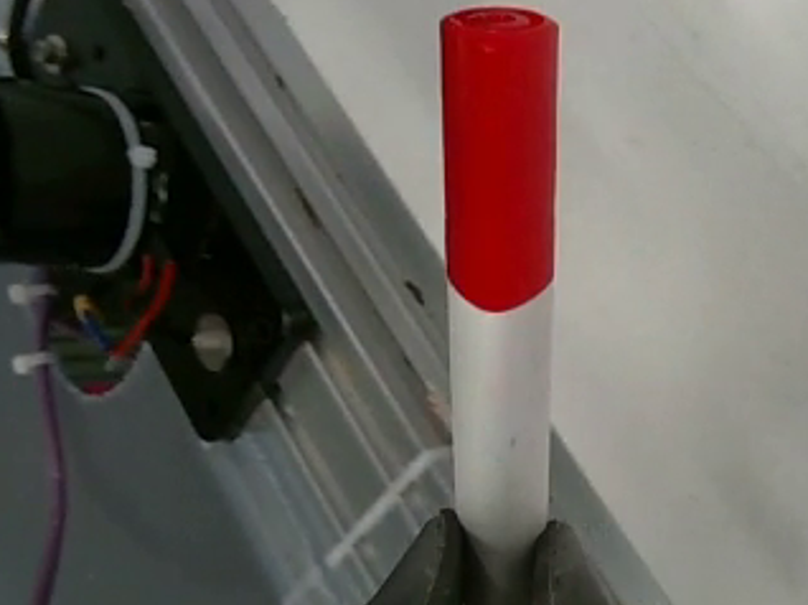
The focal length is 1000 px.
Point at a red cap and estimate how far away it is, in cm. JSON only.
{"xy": [499, 47], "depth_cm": 9.6}
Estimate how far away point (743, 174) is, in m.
0.229
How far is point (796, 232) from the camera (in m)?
0.223
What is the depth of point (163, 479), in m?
0.390
